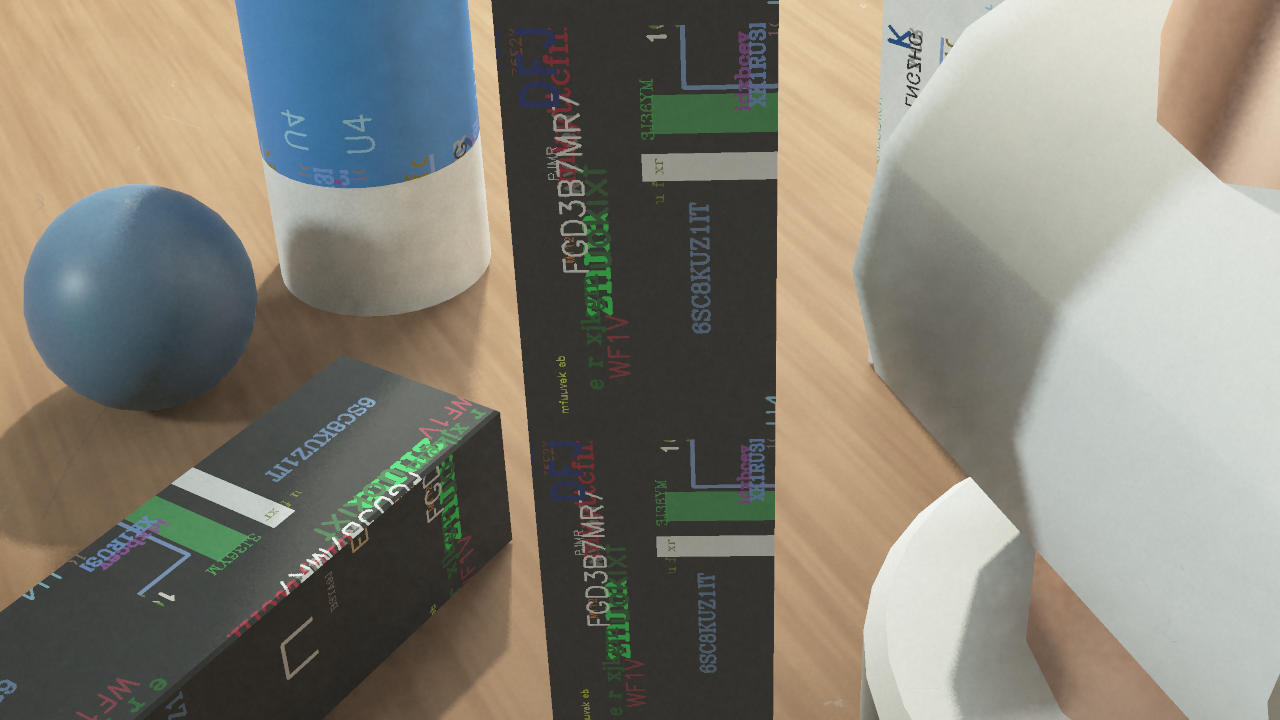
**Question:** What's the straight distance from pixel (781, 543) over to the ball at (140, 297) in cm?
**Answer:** Best guess: 16.1 centimeters.

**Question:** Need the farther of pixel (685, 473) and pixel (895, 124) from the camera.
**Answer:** Probably pixel (895, 124).

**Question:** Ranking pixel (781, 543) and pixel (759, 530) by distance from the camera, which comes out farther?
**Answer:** Looks like pixel (781, 543).

